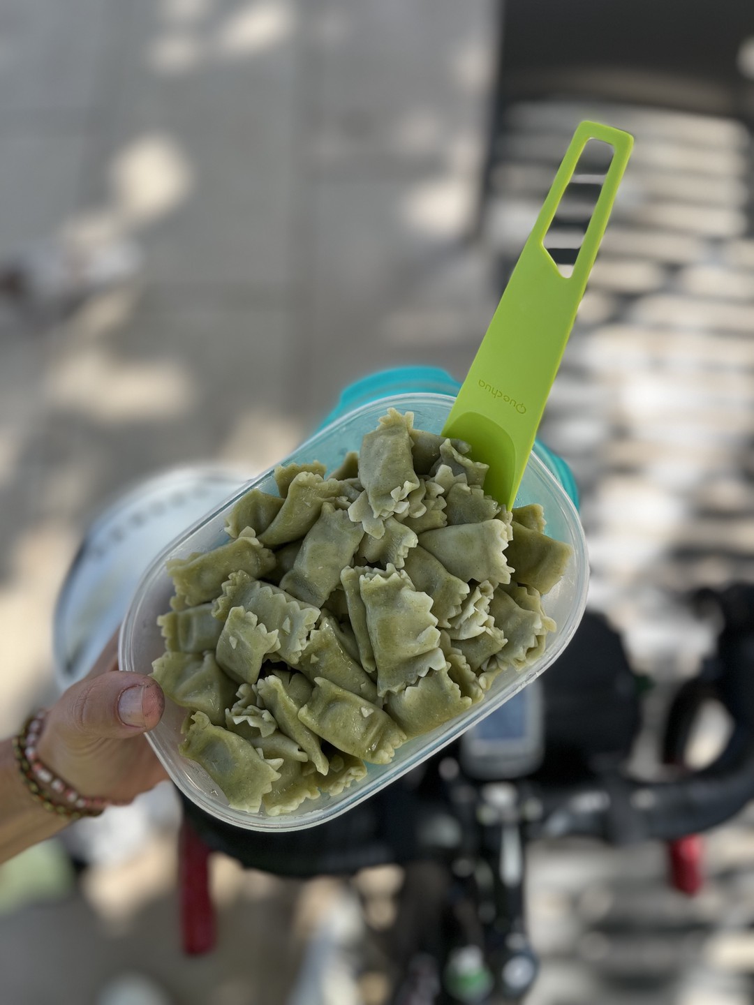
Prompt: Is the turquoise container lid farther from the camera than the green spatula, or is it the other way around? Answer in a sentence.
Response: Depth comparison of the turquoise container lid and the green spatula: the farther is the turquoise container lid.

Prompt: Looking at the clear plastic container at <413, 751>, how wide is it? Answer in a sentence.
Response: The real width of the clear plastic container at <413, 751> is roughly 0.128 m.

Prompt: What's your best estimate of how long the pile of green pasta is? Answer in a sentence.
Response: In real life, the pile of green pasta is about 0.159 m long.

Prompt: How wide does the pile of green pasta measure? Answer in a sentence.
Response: The physical width of the pile of green pasta comes out to 0.110 m.

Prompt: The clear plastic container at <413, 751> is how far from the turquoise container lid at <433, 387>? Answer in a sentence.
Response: The estimated distance from the clear plastic container at <413, 751> to the turquoise container lid at <433, 387> is 0.152 m.

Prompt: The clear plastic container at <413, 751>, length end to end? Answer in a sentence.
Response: From one end to the other, the clear plastic container at <413, 751> is roughly 0.187 m.

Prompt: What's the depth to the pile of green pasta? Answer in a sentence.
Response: The z-distance from the camera to the pile of green pasta is 0.436 m.

